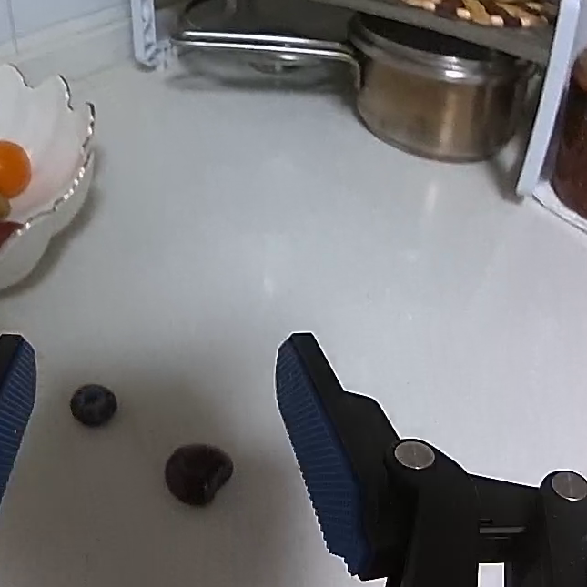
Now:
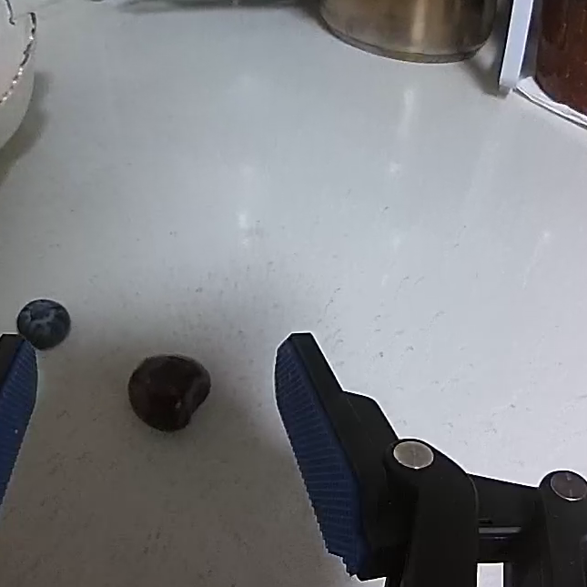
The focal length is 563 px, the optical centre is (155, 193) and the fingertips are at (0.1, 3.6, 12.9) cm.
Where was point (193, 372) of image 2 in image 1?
[220, 460]
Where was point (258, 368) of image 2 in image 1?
[274, 433]
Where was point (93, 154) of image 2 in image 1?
[141, 234]
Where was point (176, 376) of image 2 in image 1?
[206, 462]
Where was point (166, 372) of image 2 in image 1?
[198, 459]
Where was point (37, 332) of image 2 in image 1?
[87, 415]
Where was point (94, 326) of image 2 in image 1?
[137, 408]
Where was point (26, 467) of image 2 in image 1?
[61, 519]
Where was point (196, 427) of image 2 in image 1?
[219, 502]
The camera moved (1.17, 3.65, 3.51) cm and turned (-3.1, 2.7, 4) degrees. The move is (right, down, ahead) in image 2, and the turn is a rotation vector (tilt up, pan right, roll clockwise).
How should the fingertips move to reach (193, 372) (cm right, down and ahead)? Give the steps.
In image 1: (220, 460)
Lens distortion: too large to triangulate
Depth ≈ 18.9 cm
Right of the camera ≈ 1.3 cm
Down from the camera ≈ 6.2 cm
Offset = (right, down, depth) - fingertips = (1.3, 6.2, 18.9) - (0.1, 3.6, 12.9) = (1.2, 2.6, 6.0) cm
Is that point where the fingertips would close? no
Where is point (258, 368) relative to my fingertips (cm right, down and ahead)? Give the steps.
In image 1: (274, 433)
Lens distortion: too large to triangulate
Depth ≈ 20.9 cm
Right of the camera ≈ 4.0 cm
Down from the camera ≈ 6.8 cm
Offset = (right, down, depth) - fingertips = (4.0, 6.8, 20.9) - (0.1, 3.6, 12.9) = (3.9, 3.2, 8.0) cm
Is that point where the fingertips would close? no
